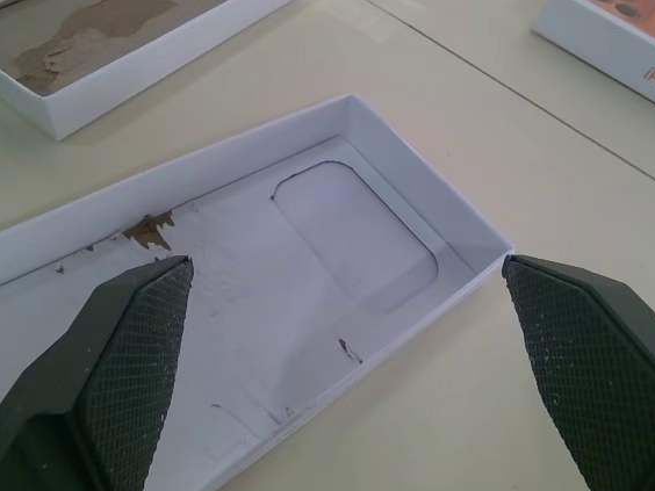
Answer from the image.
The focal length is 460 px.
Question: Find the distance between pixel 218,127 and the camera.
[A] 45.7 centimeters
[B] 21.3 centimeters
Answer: [B]

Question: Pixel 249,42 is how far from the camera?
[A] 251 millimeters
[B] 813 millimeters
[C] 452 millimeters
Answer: [A]

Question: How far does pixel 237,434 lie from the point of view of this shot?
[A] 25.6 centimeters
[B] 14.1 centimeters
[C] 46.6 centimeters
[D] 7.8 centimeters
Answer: [B]

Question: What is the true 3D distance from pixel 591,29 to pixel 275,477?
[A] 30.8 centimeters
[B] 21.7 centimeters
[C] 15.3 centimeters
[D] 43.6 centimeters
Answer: [A]

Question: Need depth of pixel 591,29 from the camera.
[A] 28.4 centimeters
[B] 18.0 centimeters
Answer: [A]

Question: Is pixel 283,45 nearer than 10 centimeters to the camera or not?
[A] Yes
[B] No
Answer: [B]

